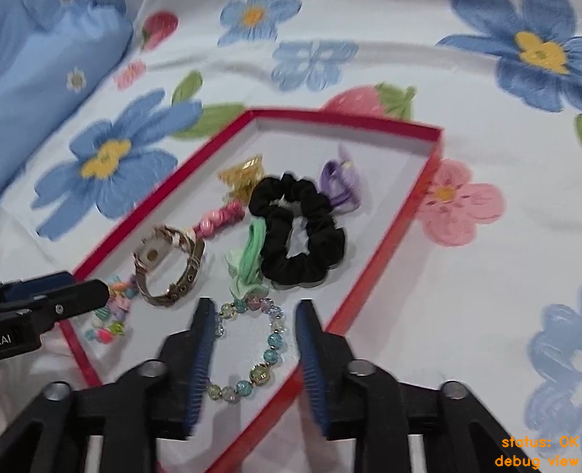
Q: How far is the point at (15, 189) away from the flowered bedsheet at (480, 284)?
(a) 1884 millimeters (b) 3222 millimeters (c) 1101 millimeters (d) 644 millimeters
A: (d) 644 millimeters
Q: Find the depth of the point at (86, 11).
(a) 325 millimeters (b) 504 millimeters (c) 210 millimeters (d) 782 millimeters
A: (b) 504 millimeters
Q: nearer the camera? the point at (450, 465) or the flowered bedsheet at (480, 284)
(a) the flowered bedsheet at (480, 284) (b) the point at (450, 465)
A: (b) the point at (450, 465)
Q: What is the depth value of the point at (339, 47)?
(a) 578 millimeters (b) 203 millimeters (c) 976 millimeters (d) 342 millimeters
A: (d) 342 millimeters
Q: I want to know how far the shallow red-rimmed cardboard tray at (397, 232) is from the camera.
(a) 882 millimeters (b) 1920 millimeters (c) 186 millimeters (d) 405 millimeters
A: (c) 186 millimeters
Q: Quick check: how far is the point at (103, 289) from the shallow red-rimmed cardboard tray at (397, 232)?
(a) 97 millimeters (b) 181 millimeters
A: (b) 181 millimeters
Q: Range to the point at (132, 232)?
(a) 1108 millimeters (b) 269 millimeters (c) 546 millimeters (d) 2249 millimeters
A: (b) 269 millimeters
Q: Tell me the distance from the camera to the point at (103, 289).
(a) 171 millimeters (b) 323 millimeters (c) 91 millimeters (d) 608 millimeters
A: (a) 171 millimeters
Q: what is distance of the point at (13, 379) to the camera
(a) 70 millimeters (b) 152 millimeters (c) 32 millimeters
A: (b) 152 millimeters
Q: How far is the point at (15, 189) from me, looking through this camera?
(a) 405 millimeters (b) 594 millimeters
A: (a) 405 millimeters
